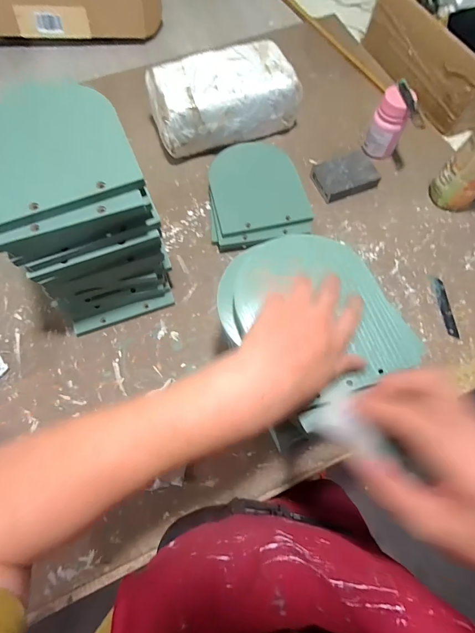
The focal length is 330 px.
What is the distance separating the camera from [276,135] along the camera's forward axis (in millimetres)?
640

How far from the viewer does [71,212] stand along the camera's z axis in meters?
0.317

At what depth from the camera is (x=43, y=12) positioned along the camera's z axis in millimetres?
677

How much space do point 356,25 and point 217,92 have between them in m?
0.569

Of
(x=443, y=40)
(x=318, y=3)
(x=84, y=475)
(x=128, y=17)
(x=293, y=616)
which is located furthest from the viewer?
(x=318, y=3)

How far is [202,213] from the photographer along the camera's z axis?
1.859 feet

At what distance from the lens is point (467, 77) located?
58.3 cm

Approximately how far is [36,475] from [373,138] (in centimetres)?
68.2

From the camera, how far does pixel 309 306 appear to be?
0.875ft

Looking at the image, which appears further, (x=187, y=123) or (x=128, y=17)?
(x=128, y=17)

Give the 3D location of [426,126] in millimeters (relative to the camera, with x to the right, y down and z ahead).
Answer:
(379, -382, 660)

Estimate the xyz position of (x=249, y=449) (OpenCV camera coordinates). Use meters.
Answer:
(0.016, 0.174, 0.428)

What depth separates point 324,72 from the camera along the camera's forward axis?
2.308 feet

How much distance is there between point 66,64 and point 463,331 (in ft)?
3.149

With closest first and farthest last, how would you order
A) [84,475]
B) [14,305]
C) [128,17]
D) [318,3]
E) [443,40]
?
[84,475] → [14,305] → [443,40] → [128,17] → [318,3]

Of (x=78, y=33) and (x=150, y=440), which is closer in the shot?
(x=150, y=440)

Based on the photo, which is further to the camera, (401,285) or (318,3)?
(318,3)

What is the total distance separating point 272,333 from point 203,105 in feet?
1.503

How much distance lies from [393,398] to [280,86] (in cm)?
55.4

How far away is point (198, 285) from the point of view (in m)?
0.517

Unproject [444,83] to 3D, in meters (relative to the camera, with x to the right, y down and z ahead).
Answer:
(0.391, -0.439, 0.619)

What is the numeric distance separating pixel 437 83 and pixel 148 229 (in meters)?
0.650

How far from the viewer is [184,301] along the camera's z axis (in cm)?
50.5
